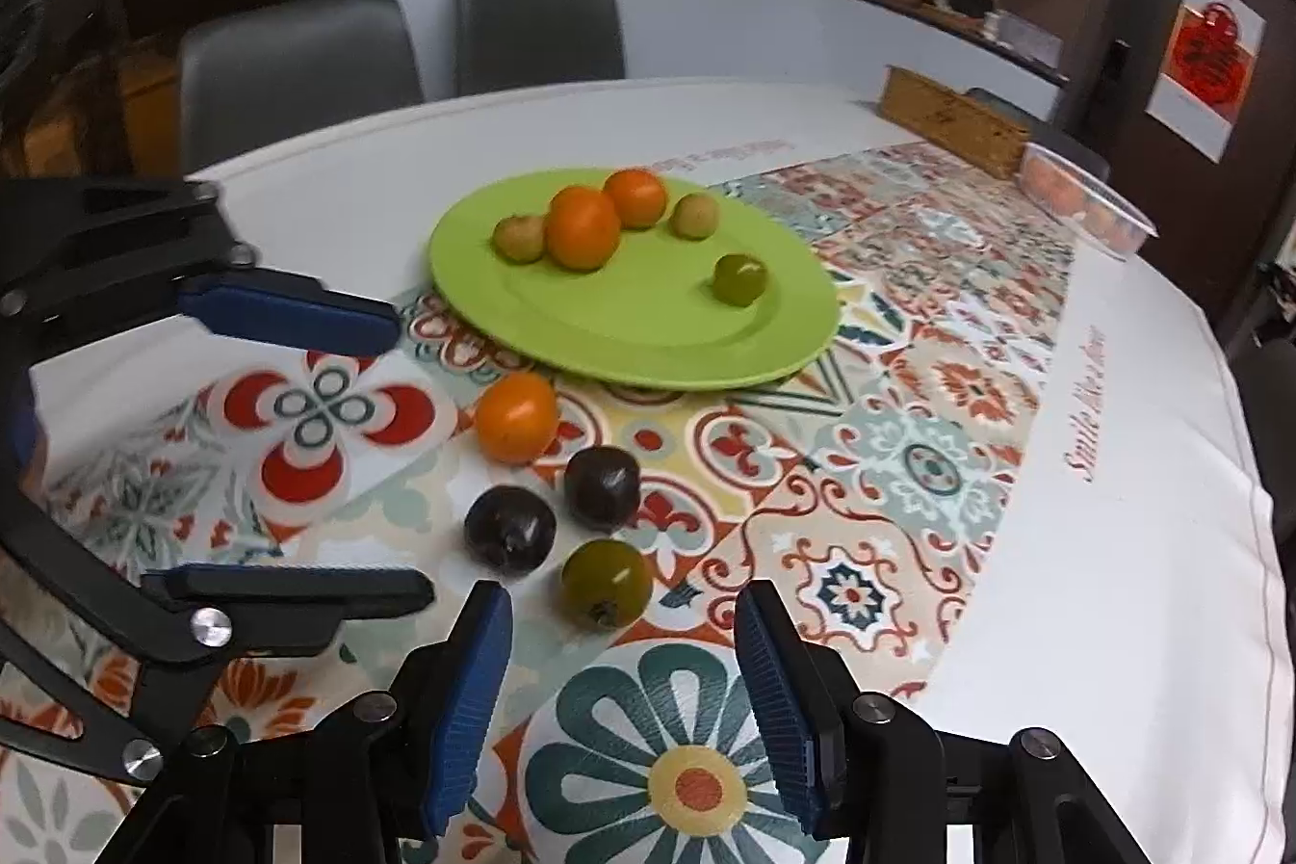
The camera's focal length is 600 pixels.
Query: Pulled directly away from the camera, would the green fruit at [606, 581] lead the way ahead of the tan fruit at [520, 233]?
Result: No
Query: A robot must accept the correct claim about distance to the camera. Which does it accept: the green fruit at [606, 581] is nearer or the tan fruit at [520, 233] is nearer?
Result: The green fruit is nearer
